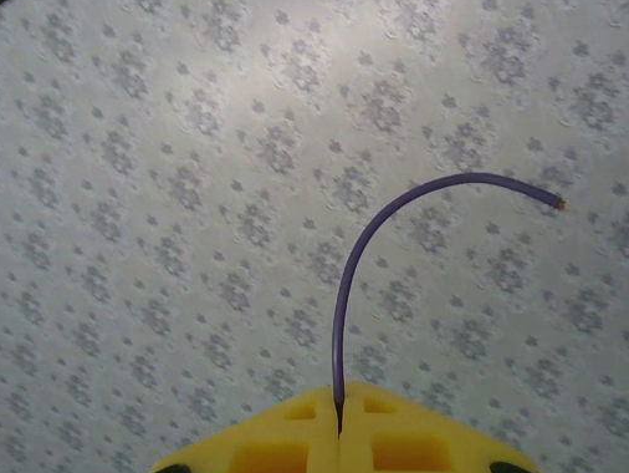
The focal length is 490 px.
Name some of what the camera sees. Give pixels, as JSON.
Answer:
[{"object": "thin purple wire", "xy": [359, 247]}]

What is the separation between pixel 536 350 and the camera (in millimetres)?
495

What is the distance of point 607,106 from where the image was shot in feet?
1.331

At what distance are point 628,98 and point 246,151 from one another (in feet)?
1.166

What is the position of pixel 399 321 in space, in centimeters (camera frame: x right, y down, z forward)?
(9.2, 9.2, 52.4)

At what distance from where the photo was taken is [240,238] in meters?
0.538

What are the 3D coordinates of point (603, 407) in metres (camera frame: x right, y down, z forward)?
(0.304, 0.180, 0.498)

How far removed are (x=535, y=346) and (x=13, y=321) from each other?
0.656 meters

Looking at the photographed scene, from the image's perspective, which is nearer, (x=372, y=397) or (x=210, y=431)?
(x=372, y=397)

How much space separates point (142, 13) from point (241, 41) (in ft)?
0.353

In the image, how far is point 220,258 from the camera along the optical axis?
55.3 cm

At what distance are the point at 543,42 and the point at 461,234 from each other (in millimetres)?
186

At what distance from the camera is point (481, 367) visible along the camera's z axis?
1.697 ft

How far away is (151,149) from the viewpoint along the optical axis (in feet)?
1.740

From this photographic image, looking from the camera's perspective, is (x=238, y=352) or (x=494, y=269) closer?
(x=494, y=269)

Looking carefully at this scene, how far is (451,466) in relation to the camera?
0.219ft

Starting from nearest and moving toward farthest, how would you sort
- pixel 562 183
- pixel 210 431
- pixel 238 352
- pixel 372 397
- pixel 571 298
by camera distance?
1. pixel 372 397
2. pixel 562 183
3. pixel 571 298
4. pixel 238 352
5. pixel 210 431

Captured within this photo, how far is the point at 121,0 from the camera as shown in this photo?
0.482 metres
